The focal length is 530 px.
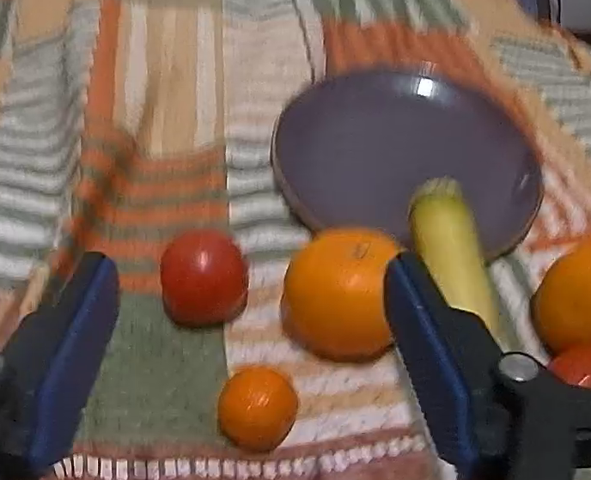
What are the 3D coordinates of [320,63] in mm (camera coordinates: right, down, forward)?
(24, -154, 446)

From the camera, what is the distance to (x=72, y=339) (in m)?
0.09

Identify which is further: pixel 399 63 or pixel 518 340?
pixel 399 63

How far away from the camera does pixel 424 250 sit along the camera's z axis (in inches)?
11.10

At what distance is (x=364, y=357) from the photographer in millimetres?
272

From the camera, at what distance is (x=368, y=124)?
39.0 cm

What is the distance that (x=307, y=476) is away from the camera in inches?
8.83

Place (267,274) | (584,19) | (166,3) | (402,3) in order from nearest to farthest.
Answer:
(267,274) < (166,3) < (402,3) < (584,19)

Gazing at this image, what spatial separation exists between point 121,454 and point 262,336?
99 mm

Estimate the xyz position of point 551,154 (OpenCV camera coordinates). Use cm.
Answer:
(20.9, -6.0, 39.3)

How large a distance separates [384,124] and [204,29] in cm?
19.7

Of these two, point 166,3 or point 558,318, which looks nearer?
point 558,318

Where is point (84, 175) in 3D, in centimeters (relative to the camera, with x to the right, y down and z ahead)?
(-12.6, -3.5, 29.7)

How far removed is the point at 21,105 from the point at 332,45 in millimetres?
290

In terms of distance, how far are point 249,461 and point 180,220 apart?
0.16m

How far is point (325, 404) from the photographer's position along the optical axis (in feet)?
0.82

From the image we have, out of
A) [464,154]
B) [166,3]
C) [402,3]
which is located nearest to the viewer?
[464,154]

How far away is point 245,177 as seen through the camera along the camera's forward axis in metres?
0.35

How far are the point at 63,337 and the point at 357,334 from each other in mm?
183

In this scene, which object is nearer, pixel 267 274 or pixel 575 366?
pixel 575 366

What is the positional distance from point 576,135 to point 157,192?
353 mm

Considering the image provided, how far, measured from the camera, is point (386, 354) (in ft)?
0.90

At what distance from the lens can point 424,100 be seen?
1.328 feet
